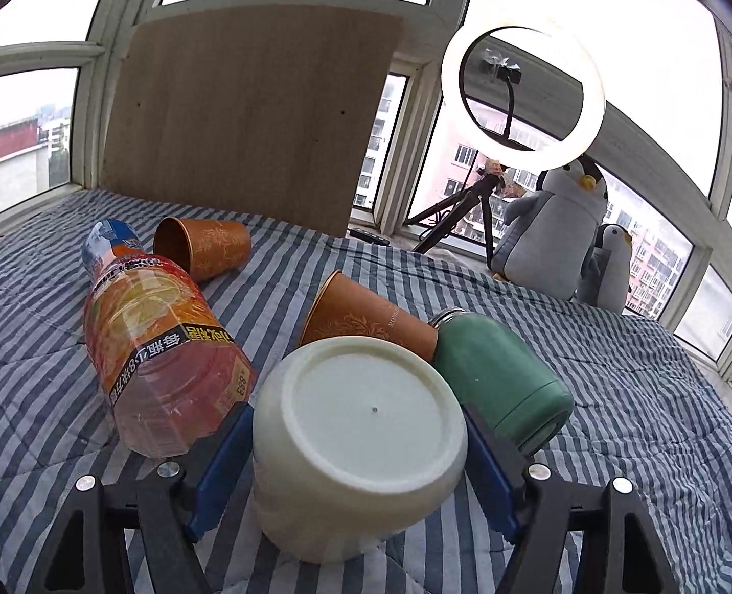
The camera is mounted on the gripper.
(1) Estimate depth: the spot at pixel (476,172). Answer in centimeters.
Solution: roughly 46.2 centimeters
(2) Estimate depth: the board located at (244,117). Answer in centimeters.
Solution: roughly 43.3 centimeters
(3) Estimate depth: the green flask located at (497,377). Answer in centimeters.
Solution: roughly 17.7 centimeters
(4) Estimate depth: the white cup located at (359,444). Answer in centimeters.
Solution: roughly 7.4 centimeters
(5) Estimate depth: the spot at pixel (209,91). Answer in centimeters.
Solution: roughly 41.2 centimeters
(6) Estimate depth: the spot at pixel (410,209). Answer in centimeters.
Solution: roughly 60.6 centimeters
